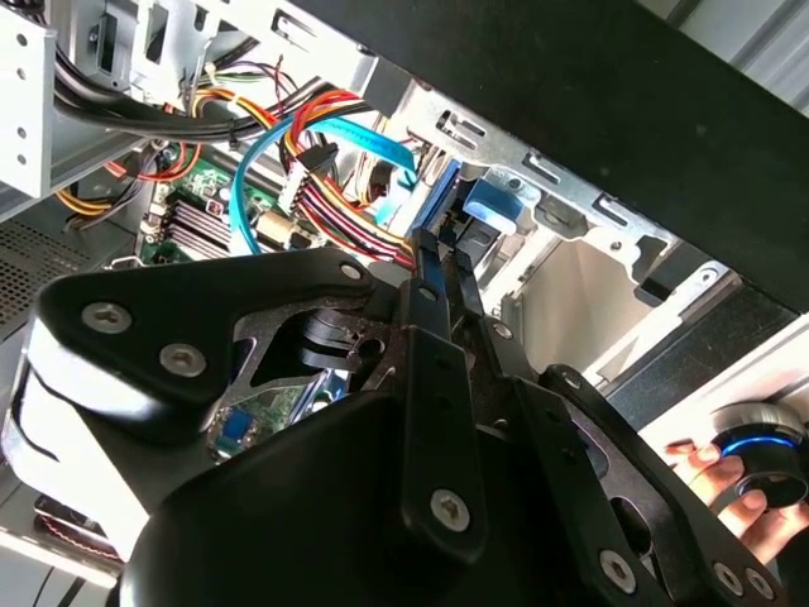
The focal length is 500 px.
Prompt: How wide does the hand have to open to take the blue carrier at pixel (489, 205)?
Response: 1.0 cm

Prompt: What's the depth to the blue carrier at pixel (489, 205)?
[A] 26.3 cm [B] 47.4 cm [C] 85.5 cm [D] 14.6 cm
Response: [D]

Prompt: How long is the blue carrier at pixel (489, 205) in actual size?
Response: 1.6 cm

